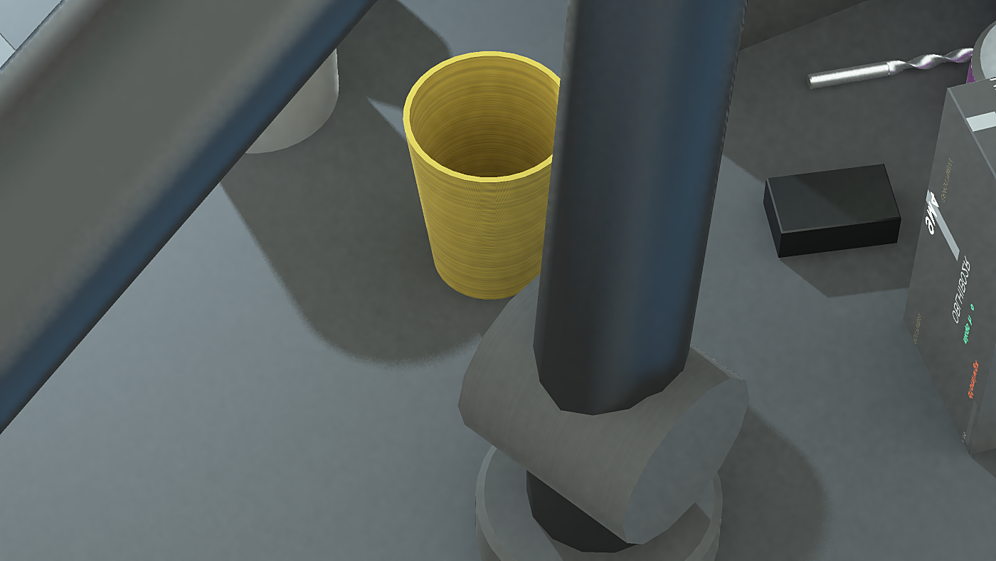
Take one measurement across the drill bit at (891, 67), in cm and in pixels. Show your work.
Actual size ≈ 9.2 cm
Endpoints: (807, 82), (971, 54)
Size in the image = √((971 − 807)² + (82 − 54)²) = 166 px
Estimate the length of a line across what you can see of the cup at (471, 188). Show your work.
Actual size ≈ 12.4 cm
Endpoints: (461, 292), (486, 51)
Size in the image = √((486 − 461)² + (292 − 51)²) = 242 px
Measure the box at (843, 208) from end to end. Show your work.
Actual size ≈ 6.5 cm
Endpoints: (768, 218), (896, 202)
Size in the image = √((896 − 768)² + (218 − 202)²) = 129 px
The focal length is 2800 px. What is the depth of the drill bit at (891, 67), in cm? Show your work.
Depth = focal length × actual size / size in the image = 2800 × 9.2 / 166 = 155.2 cm
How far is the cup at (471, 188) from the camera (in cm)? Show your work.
Depth = focal length × actual size / size in the image = 2800 × 12.4 / 242 = 143.5 cm
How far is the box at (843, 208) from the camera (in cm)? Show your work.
Depth = focal length × actual size / size in the image = 2800 × 6.5 / 129 = 141.1 cm
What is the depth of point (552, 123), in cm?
136.8
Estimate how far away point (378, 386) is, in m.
1.37
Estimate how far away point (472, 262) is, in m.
1.38
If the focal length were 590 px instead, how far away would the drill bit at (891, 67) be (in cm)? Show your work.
Depth = focal length × actual size / size in the image = 590 × 9.2 / 166 = 32.7 cm
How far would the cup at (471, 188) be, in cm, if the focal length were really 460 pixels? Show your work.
Depth = focal length × actual size / size in the image = 460 × 12.4 / 242 = 23.6 cm
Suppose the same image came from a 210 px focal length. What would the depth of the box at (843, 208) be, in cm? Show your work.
Depth = focal length × actual size / size in the image = 210 × 6.5 / 129 = 10.6 cm
